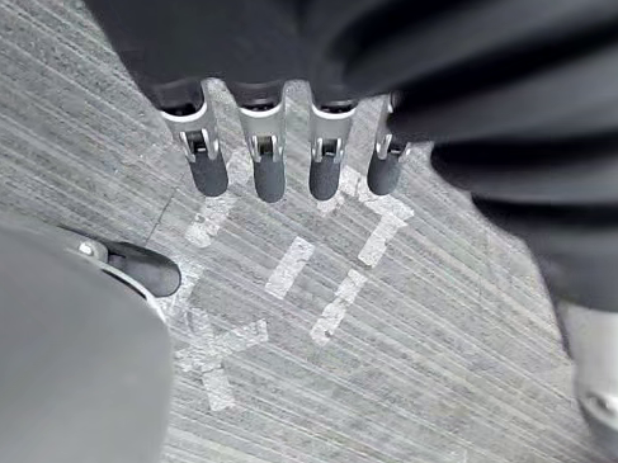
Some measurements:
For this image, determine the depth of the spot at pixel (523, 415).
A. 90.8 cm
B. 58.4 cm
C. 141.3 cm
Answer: A
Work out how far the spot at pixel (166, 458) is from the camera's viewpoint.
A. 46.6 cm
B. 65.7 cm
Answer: B
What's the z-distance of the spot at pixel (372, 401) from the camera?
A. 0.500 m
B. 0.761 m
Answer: B
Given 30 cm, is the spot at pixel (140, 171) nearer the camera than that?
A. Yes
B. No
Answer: B
